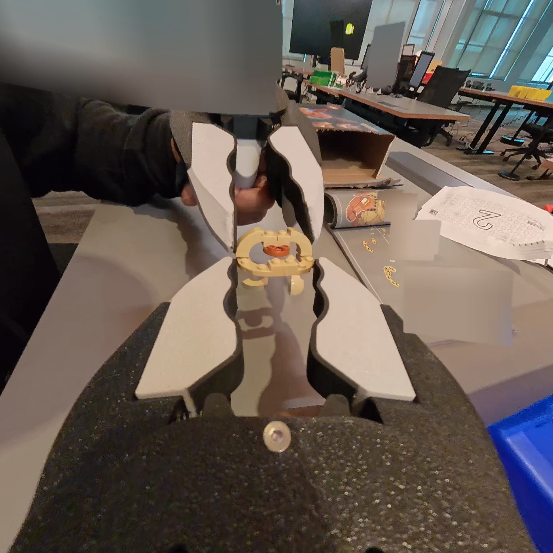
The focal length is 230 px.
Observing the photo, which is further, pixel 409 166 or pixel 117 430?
pixel 409 166

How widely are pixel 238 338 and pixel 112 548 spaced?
0.048 metres

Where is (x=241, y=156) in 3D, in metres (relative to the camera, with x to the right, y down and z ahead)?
(-0.028, -0.095, 0.184)

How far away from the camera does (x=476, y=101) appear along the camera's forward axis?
14.599 ft

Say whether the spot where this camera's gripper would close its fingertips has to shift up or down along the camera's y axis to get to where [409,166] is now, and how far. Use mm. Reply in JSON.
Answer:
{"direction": "up", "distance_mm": 253}

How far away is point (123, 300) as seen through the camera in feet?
0.716

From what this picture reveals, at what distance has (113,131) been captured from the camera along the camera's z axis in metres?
0.258

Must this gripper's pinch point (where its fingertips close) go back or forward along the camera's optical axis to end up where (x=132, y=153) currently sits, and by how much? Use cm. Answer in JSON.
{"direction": "forward", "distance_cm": 11.1}

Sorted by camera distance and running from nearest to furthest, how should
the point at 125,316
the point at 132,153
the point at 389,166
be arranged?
the point at 125,316
the point at 132,153
the point at 389,166

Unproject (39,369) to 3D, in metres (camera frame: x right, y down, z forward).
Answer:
(-0.173, 0.068, 0.169)

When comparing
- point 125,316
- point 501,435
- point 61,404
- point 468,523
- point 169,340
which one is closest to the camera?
point 468,523

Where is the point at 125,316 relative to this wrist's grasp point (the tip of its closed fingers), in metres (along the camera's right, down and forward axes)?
(-0.134, 0.045, 0.062)

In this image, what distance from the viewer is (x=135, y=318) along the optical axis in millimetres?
205

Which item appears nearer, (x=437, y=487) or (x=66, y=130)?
(x=437, y=487)

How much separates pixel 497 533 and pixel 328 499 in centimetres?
3.0

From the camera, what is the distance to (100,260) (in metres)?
0.253

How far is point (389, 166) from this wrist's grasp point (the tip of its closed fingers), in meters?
0.538

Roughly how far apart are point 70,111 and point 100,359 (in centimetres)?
27.4

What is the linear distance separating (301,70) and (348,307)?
4.976m

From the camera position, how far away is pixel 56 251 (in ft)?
1.284

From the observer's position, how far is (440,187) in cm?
47.6

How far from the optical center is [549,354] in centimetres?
21.1

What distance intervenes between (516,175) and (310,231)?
4.480 metres

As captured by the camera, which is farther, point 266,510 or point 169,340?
point 169,340

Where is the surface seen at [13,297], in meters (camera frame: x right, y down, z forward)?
(-0.214, 0.017, 0.189)

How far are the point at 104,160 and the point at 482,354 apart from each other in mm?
438

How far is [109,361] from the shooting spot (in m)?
0.069
